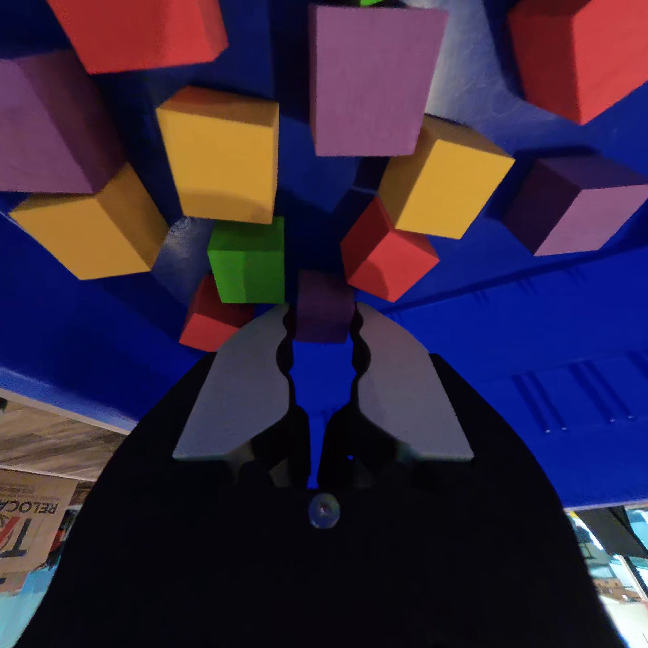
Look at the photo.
Quick sanity check: the green cube at (249, 261) more than 3.7 centimeters out from the camera? Write 1 for yes and 0 for no. Answer: 1
How far do you reckon the red cube at (213, 319) is from the small dark purple cube at (324, 306) (cm)? Answer: 4.8
Can you measure the point at (282, 61) to the green cube at (249, 261) (cm)? Answer: 5.5
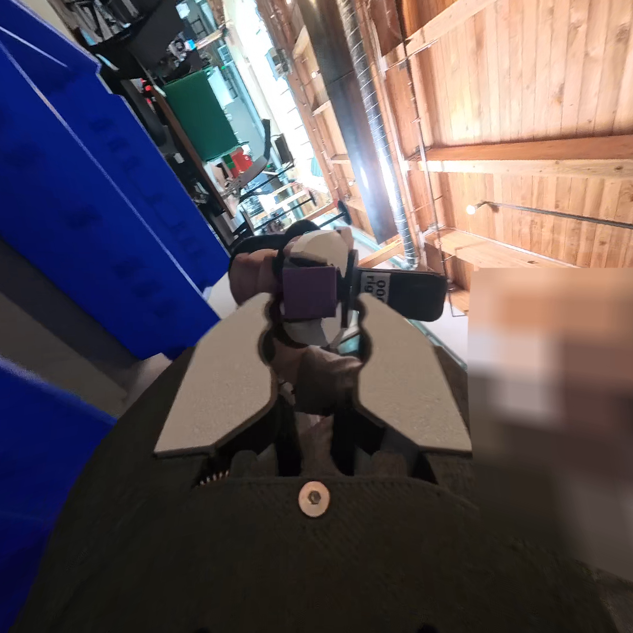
Quick sanity check: the point at (377, 56) more than 540 centimeters out from the camera? Write 1 for yes and 0 for no. Answer: 0
How far do you reckon the point at (133, 179) is from the purple cube at (310, 292) (cm)? Answer: 37.9
Can you measure the point at (517, 204) to the point at (67, 16) (cm)? Answer: 518.5
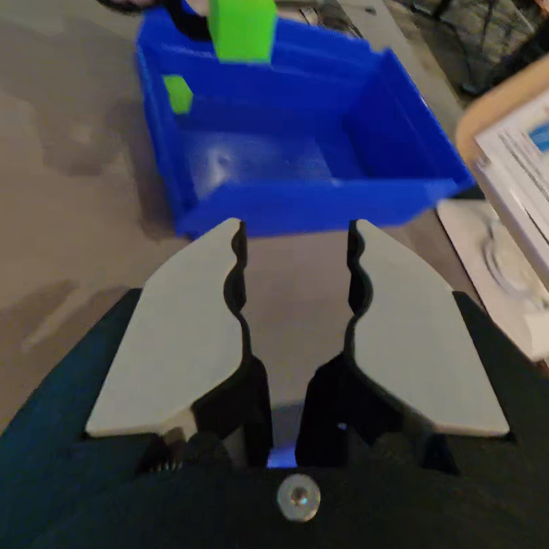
Quick sanity check: the small blue bin at (311, 209) more than 10 centimeters out from the camera? Write 1 for yes and 0 for no. Answer: 1
How far do you reckon the small blue bin at (311, 209) is from the grey table at (7, 190) (cm)? Answer: 23.4
Can you measure the point at (437, 545) to the point at (413, 100) (cm)? Answer: 45.1
